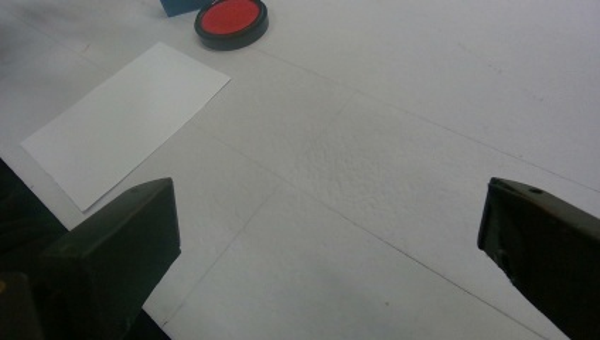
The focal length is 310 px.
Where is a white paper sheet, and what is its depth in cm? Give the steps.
Pixel: (91, 146)
Endpoints: (52, 177), (192, 59)
Size in the image = √((192 − 52)² + (177 − 59)²) = 183 px
True size ≈ 14.4 cm
Distance from the camera = focal length × true size ÷ size in the image = 310 × 14.4 ÷ 183 = 24.4 cm
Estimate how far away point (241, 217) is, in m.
0.192
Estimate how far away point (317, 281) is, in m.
0.167
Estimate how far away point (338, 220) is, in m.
0.183
